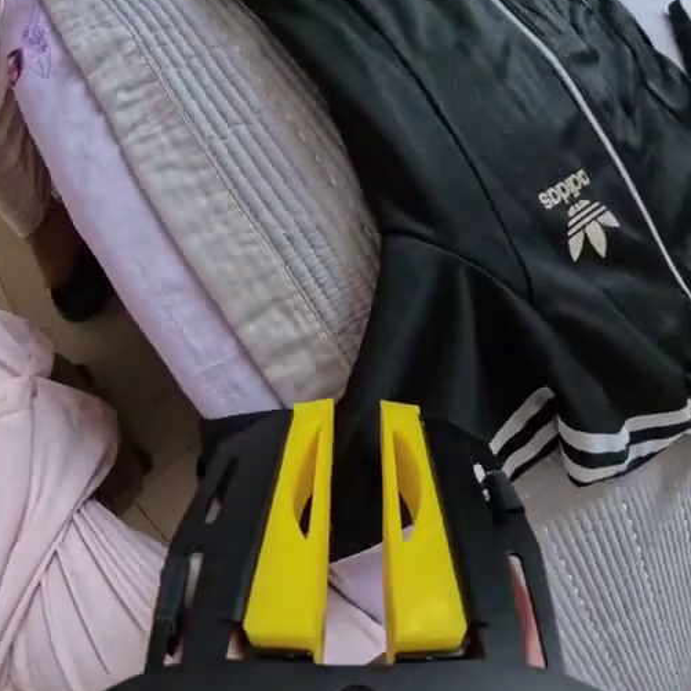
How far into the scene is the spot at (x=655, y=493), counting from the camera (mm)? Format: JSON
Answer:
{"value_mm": 239}
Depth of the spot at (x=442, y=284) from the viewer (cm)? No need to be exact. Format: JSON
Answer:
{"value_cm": 20}
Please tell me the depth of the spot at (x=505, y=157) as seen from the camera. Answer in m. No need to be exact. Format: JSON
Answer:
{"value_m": 0.22}
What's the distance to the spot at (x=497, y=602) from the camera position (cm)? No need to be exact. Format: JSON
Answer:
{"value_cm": 6}
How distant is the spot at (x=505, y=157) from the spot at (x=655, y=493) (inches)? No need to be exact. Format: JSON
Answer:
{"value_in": 11}
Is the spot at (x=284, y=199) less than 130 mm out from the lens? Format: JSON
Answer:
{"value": false}
